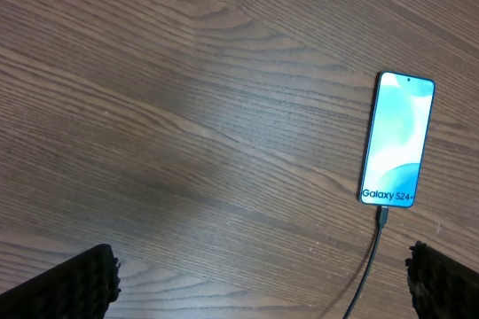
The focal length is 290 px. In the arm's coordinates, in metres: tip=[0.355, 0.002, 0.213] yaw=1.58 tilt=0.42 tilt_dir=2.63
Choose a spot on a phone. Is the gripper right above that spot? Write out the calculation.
Phone: at (405, 91)
Going straight down, the gripper lands at: (210, 172)
Gap right in the picture ≈ 0.226 m
Gap up in the picture ≈ 0.093 m
Picture right, in the arm's axes = (cos(yaw), sin(yaw)) = (cos(1.58), sin(1.58)) = (-0.009, 1.000)
Picture up, in the arm's axes = (-sin(yaw), cos(yaw)) = (-1.000, -0.009)
Move = gap right · picture right + gap up · picture up = 0.226 · (-0.009, 1.000) + 0.093 · (-1.000, -0.009) = (-0.095, 0.225) m
New position = tip + move = (0.355, 0.002) + (-0.095, 0.225) = (0.260, 0.227) m
Length of the move = √((-0.095)² + 0.225²) = 0.244 m
Lined up (within 0.02 m)? 0.244 ≥ 0.02, so no
